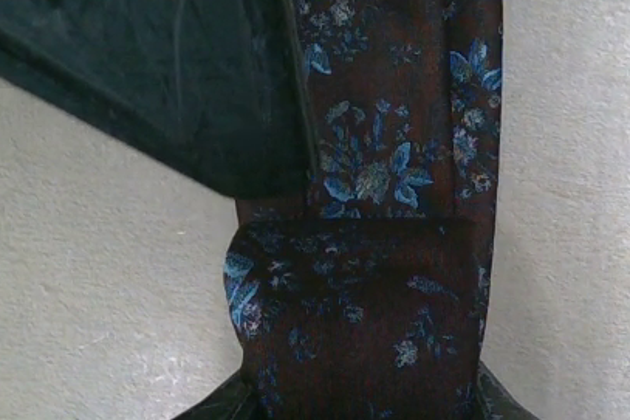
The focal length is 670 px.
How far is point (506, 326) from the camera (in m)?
0.155
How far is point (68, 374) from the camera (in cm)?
15.8
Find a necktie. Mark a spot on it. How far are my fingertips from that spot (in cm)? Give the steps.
Where the fingertips would meet: at (373, 363), depth ≈ 14.8 cm
Necktie: at (358, 256), depth ≈ 12.6 cm
Ahead = object depth - fingertip depth = 12.6 - 14.8 = -2.2 cm
Right of the fingertips ≈ -0.2 cm
Down from the fingertips ≈ -2.4 cm
Total distance = √(ahead² + right² + down²) = √((-2.2)² + (-0.2)² + (-2.4)²) = 3.3 cm
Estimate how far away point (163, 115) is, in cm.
8.0
